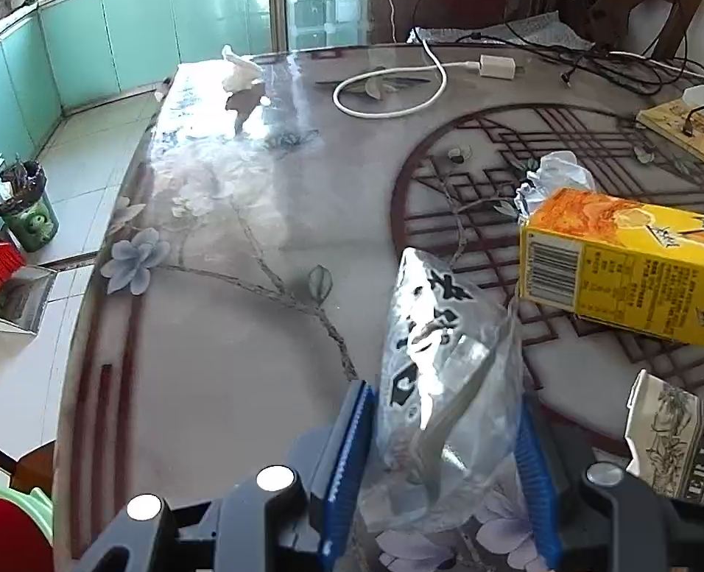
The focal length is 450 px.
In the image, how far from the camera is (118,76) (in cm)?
221.2

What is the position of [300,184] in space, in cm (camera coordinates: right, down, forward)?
(-4.5, -8.3, 36.9)

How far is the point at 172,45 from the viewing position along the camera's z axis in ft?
7.103

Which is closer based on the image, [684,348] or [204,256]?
[684,348]

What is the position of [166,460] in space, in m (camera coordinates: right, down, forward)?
(-0.105, 0.093, 0.220)

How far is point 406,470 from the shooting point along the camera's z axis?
3.76 inches

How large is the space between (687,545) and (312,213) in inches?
12.54

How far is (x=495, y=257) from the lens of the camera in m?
0.304

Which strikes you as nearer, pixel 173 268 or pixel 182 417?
pixel 182 417

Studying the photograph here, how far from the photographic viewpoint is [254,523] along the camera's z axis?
0.223 feet

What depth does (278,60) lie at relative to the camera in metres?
0.560

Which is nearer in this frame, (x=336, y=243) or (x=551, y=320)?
(x=551, y=320)

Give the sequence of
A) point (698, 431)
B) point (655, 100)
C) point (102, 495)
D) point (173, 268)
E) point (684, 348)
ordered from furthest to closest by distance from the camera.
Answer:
1. point (655, 100)
2. point (173, 268)
3. point (684, 348)
4. point (102, 495)
5. point (698, 431)

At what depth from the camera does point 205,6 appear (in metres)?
2.038

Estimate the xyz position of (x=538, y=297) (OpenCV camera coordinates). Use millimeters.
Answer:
(76, 5, 175)

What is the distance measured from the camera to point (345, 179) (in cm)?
37.1

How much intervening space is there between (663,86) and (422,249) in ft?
1.792

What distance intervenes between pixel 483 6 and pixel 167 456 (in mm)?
1121

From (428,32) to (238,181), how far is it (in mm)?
735

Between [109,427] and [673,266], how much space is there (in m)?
0.295

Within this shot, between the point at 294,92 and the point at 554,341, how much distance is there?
396 mm

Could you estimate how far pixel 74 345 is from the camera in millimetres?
273

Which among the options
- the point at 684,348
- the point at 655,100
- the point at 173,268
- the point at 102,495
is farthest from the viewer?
the point at 655,100
